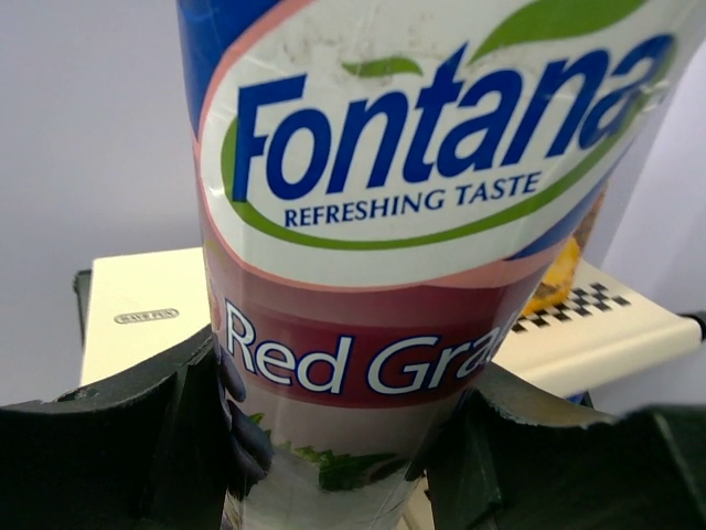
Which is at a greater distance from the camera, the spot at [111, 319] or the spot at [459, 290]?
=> My answer is the spot at [111, 319].
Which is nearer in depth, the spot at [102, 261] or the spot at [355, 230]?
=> The closer one is the spot at [355, 230].
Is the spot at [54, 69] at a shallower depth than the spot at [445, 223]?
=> no
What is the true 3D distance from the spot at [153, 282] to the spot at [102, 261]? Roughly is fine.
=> Around 6 centimetres.
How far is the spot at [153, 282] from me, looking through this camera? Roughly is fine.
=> 35 centimetres or so.
